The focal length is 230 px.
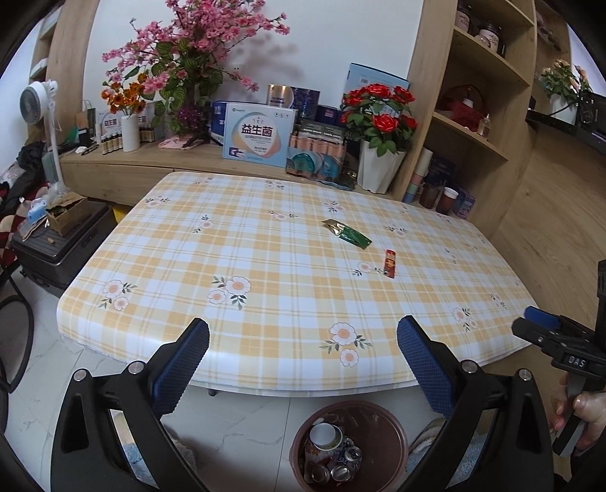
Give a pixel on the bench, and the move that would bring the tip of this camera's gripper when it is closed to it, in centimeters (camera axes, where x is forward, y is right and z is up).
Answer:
(264,242), offset (31.2, -7.0, 5.2)

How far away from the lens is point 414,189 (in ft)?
2.66

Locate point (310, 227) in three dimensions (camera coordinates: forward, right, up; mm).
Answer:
(514, 20, 53)

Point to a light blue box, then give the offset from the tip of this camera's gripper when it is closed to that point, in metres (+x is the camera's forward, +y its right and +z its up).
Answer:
(260, 136), offset (0.676, -0.159, 0.474)

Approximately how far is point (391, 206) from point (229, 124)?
0.68m

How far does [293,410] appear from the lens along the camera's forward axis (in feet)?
2.00

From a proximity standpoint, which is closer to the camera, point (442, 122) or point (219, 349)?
point (219, 349)

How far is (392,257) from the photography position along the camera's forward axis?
476mm

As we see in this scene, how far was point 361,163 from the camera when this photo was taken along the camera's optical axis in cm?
81.1

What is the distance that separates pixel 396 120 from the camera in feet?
2.01

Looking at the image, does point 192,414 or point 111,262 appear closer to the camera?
point 111,262

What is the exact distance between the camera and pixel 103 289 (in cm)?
27.0

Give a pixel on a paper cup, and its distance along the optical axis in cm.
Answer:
(324, 437), 46.4 cm

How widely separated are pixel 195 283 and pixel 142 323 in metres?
0.11

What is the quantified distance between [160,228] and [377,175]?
717 mm

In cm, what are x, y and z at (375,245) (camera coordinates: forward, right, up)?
(51.0, 16.7, 1.5)

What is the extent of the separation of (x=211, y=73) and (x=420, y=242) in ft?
3.60

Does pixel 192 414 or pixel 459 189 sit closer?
pixel 192 414

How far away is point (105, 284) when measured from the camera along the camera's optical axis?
0.28 metres

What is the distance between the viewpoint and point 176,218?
448 millimetres
